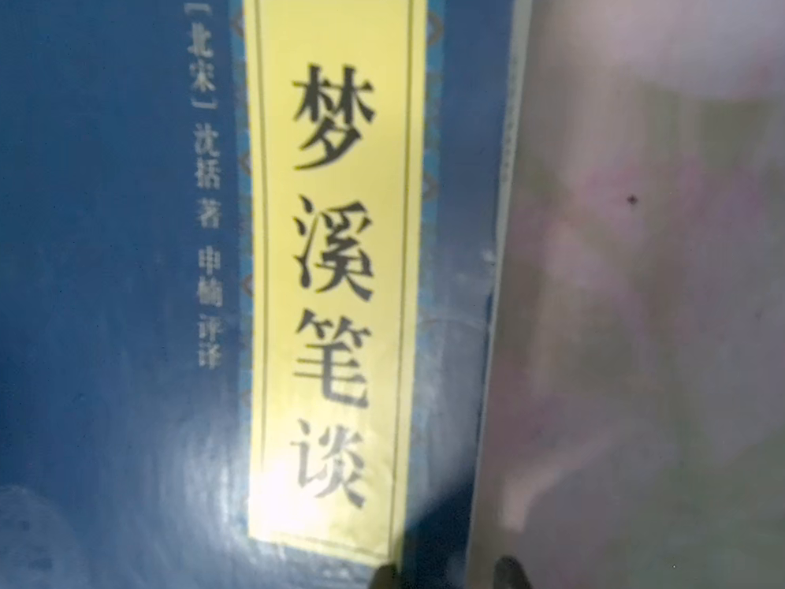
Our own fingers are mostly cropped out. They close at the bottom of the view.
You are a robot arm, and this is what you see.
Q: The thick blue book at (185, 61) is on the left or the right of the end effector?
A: Left
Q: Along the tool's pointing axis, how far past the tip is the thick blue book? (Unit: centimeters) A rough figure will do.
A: 3 centimetres
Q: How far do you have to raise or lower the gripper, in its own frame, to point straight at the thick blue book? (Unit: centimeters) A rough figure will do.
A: 8 centimetres up
